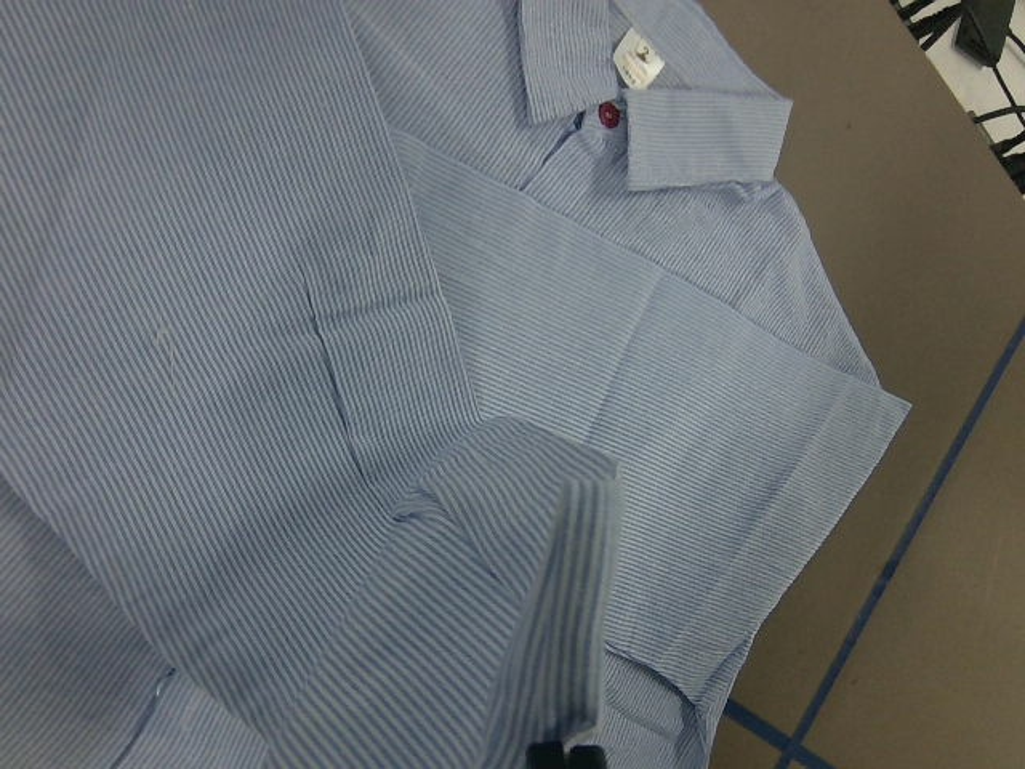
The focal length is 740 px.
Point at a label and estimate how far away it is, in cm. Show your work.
Position in the image: (638, 64)
Edge pixels: (619, 45), (653, 79)
Span in the image = sqrt((653 - 619)**2 + (79 - 45)**2) = 48 px
Actual span ~ 2.4 cm
Distance = focal length * actual span / span in the image = 740 * 2.4 / 48 = 37.0 cm
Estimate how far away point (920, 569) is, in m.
0.499
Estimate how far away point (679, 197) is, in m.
0.387
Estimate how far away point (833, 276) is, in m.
0.444
